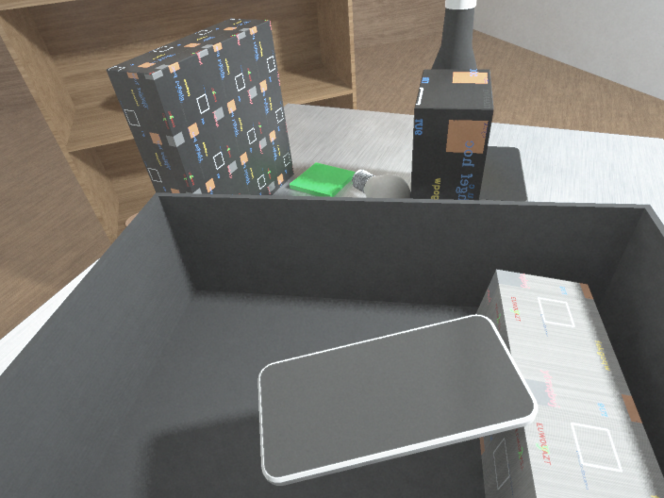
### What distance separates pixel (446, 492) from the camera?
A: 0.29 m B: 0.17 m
A: 0.29 m

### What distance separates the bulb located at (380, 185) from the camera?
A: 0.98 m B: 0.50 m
B: 0.50 m

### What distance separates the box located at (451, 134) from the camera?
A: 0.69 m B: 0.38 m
B: 0.38 m

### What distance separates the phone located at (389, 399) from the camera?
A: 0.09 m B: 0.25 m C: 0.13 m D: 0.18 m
B: 0.25 m

